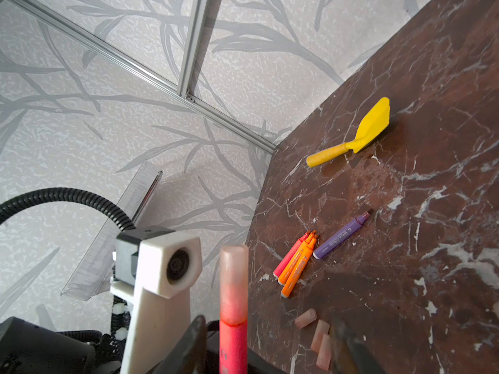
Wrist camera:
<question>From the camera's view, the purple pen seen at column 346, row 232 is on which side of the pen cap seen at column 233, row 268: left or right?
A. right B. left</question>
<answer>A</answer>
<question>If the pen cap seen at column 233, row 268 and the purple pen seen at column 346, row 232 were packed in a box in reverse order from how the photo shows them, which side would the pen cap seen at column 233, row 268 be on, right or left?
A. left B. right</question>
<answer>B</answer>
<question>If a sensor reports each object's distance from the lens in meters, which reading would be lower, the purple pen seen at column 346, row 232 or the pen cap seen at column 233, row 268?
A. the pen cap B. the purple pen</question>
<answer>A</answer>
